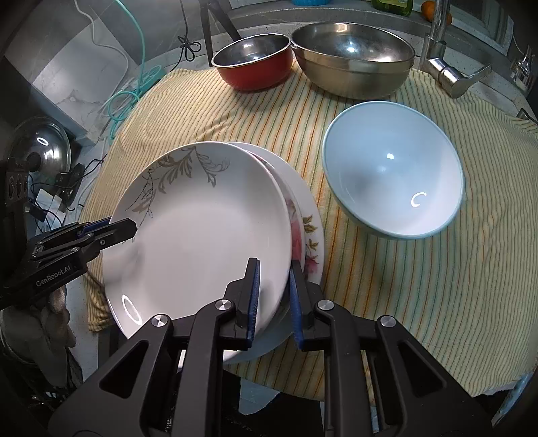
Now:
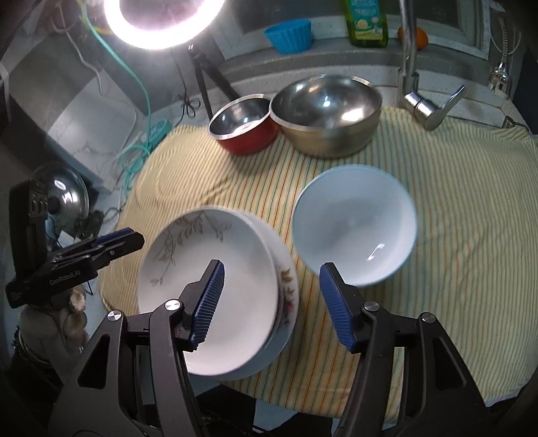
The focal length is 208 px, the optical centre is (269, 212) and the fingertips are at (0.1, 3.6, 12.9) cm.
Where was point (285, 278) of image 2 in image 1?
[307, 227]
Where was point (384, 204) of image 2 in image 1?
[426, 151]
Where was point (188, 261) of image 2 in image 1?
[170, 212]
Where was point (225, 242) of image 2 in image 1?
[218, 188]
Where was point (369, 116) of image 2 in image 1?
[401, 61]
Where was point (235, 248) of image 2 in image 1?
[231, 195]
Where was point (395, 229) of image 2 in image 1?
[437, 179]
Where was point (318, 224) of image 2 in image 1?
[351, 161]
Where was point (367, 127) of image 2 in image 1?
[398, 72]
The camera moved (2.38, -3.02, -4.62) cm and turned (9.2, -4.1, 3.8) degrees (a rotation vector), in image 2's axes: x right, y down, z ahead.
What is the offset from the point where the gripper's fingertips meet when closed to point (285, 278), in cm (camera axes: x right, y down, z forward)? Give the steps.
Same point in image 1: (307, 227)
Lens distortion: small
Without the rotation = (307, 227) rotated by (-9.2, 4.1, -3.8) degrees = (326, 259)
Disparity in x = 326 − 285 = 41 px
Pixels from centre = 326 − 269 = 57 px
Depth = (focal length × move right − pixels from centre × move ahead) / disparity = (208 × 2.38 − 57 × (-4.62)) / 41 = (495.04 − (-263.34)) / 41 = 758.38 / 41 = 18.5 cm
Right of the camera ≈ 1.5 cm
Down from the camera ≈ 6.1 cm
Offset = (right, down, depth) − fingertips = (1.5, 6.1, 18.5) − (0.1, 3.6, 12.9) = (1.4, 2.5, 5.6) cm
Between the fingers? no
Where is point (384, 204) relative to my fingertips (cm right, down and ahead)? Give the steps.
Same point in image 1: (426, 151)
Lens distortion: too large to triangulate
Depth by eye ≈ 17.0 cm
Right of the camera ≈ 10.6 cm
Down from the camera ≈ -0.7 cm
Offset = (right, down, depth) − fingertips = (10.6, -0.7, 17.0) − (0.1, 3.6, 12.9) = (10.5, -4.3, 4.1) cm
Between the fingers? no
